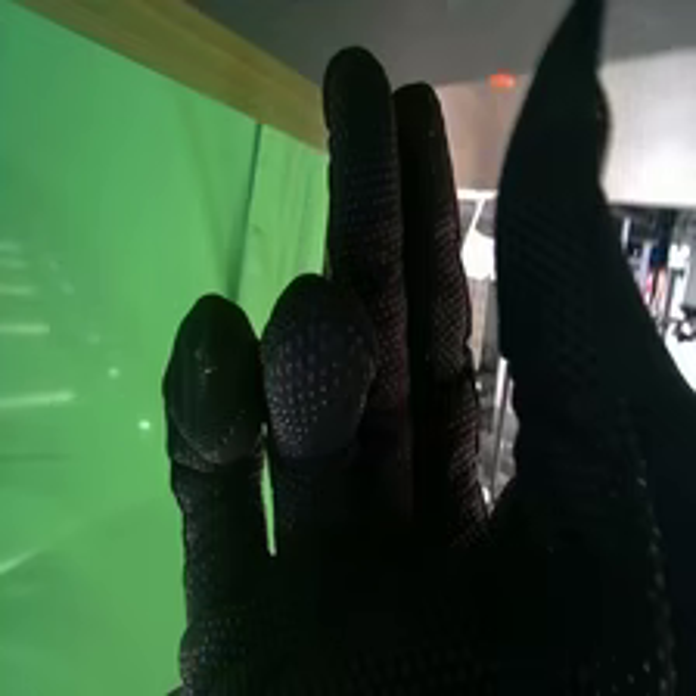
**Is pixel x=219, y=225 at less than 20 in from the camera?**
No

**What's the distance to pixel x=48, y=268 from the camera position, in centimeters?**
The depth is 82.1 cm.

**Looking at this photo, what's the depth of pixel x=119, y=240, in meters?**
It's 0.899 m away.

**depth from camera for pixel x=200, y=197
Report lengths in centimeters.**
It's roughly 102.8 cm from the lens.

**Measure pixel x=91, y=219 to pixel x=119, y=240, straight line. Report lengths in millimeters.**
That's roughly 64 mm.

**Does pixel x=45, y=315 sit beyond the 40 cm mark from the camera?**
Yes

